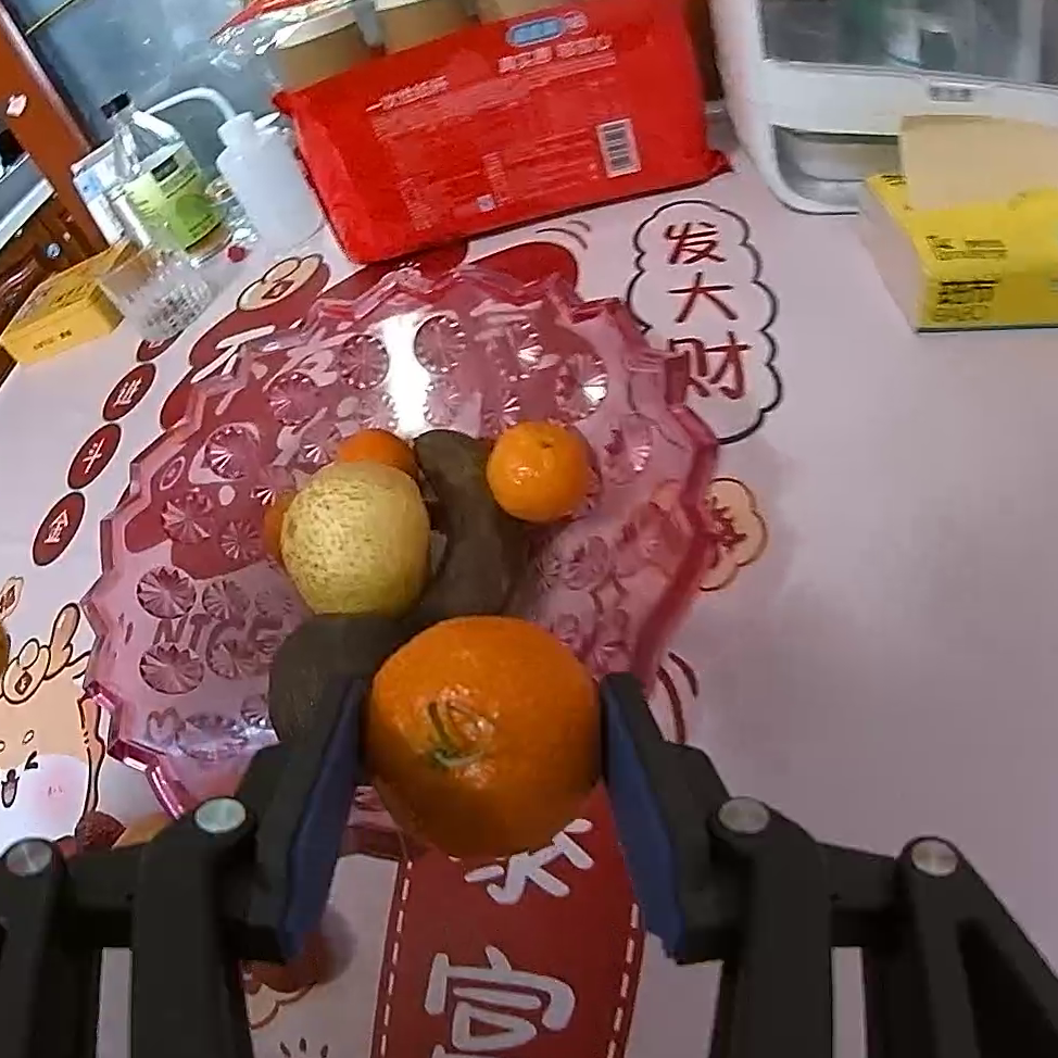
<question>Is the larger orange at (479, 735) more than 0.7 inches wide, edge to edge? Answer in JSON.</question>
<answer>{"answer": true}</answer>
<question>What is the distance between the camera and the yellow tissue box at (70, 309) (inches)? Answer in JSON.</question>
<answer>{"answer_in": 22}</answer>
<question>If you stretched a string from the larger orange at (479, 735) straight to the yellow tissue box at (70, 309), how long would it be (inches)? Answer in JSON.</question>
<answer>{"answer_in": 26}</answer>
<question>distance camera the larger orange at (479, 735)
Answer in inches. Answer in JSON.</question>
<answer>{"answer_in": 4}</answer>
